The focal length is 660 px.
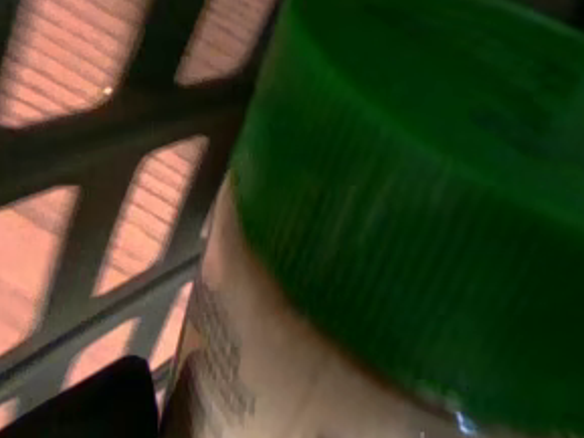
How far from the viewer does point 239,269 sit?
0.221 feet

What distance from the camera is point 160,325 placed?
12.2 cm

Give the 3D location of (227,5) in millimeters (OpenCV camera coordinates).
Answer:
(-7, -24, 74)

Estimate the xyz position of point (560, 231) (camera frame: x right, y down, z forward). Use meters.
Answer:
(0.021, 0.001, 0.050)

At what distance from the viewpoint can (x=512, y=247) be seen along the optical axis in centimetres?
5.1

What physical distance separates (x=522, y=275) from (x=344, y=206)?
0.02 meters

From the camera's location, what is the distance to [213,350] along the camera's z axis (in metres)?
0.07

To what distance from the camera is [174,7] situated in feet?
0.22

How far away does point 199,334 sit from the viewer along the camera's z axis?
0.252ft

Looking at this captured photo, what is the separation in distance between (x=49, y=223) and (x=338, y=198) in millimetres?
35

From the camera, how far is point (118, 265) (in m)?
0.09

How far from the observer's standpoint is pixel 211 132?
9.1 cm

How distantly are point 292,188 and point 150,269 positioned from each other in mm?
50

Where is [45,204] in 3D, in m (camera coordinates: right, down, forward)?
(-0.024, -0.002, 0.072)

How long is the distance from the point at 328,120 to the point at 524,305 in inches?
0.89

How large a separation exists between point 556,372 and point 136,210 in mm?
56

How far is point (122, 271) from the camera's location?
9.6cm
